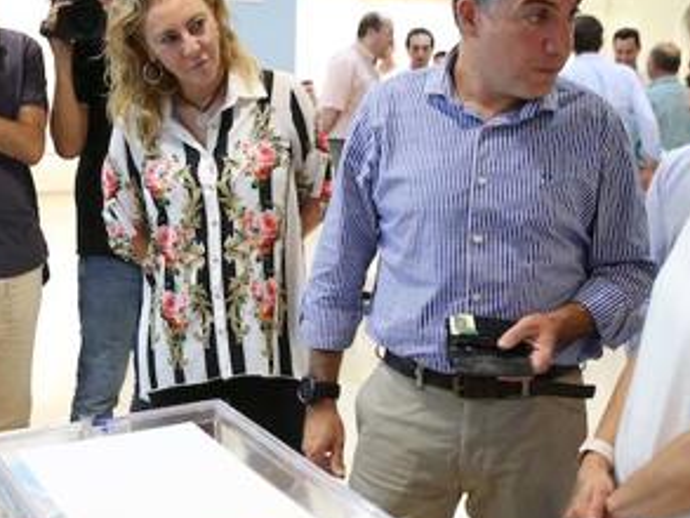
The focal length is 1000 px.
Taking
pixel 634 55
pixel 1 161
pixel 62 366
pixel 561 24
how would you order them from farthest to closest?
pixel 634 55 → pixel 62 366 → pixel 1 161 → pixel 561 24

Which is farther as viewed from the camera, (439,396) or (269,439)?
(439,396)

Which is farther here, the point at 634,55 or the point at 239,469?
the point at 634,55

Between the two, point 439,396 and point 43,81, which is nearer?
point 439,396

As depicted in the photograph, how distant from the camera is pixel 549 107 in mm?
1537

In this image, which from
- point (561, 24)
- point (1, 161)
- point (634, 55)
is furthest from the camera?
point (634, 55)

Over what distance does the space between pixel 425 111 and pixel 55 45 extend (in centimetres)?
113

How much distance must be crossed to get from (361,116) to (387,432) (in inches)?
20.7

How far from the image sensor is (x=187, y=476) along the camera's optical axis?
1001mm

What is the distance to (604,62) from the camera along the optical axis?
16.3ft

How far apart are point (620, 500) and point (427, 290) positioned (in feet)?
1.47

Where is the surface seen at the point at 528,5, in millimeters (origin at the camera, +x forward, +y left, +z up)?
(1450, -260, 360)

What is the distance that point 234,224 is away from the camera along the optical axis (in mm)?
1792

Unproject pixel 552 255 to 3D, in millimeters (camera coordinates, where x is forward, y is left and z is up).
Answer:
(1540, -313, 5)

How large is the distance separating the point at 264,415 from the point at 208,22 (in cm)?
73

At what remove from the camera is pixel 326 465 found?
173 cm

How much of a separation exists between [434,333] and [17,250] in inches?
45.4

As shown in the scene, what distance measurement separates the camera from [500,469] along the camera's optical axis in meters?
1.55

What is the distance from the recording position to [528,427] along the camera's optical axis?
154cm

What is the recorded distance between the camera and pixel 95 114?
238 centimetres

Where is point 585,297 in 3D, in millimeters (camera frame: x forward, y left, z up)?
(1542, -364, -60)

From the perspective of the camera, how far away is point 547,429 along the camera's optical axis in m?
1.55

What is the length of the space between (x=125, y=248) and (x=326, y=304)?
19.0 inches
